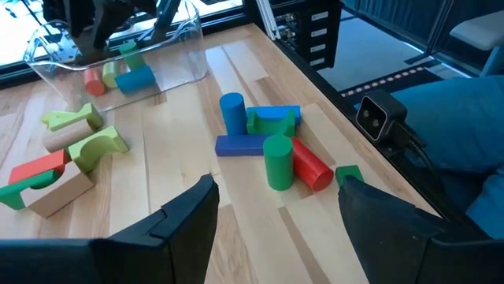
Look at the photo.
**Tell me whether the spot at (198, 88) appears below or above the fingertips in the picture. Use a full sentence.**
The spot at (198, 88) appears above the fingertips in the picture.

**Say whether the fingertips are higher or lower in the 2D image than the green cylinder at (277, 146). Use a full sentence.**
The fingertips are lower in the 2D image.

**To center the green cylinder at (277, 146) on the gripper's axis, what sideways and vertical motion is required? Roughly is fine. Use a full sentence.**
The sideways and vertical offset from the gripper's axis to the green cylinder at (277, 146) is 0.01 meters to the right and 0.03 meters down.

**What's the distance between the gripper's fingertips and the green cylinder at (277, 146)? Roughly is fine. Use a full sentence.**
Measured from the fingertips, the green cylinder at (277, 146) is 0.14 meters away.

